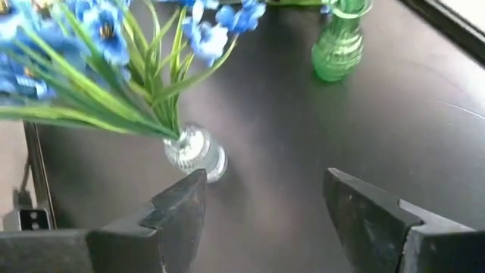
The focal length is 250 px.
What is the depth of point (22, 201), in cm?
40.4
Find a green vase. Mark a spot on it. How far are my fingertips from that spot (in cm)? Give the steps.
Where the fingertips would meet: pixel (270, 179), depth ≈ 10.9 cm
Green vase: pixel (339, 44), depth ≈ 33.4 cm
Ahead = object depth − fingertip depth = 33.4 − 10.9 = 22.5 cm
Right of the fingertips ≈ 11.5 cm
Down from the fingertips ≈ -14.5 cm
Distance = √(ahead² + right² + down²) = √(22.5² + 11.5² + (-14.5)²) = 29.1 cm
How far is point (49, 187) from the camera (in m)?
0.42
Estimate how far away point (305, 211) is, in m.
0.35
